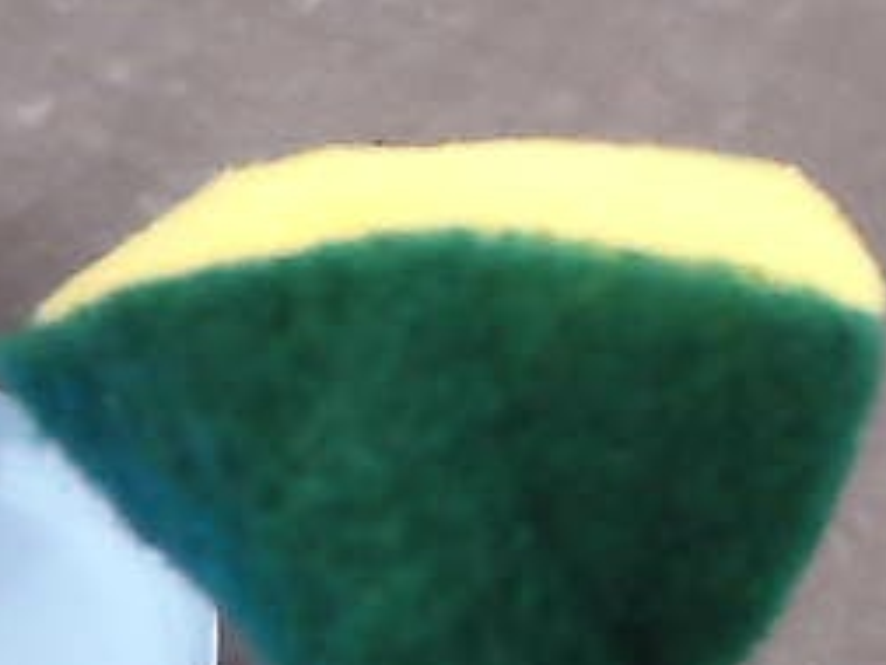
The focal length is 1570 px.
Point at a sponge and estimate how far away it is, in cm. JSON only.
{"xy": [488, 421], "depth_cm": 9.1}
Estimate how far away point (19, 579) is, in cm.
47.2
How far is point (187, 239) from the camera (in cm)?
9.5
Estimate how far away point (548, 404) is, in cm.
9.1
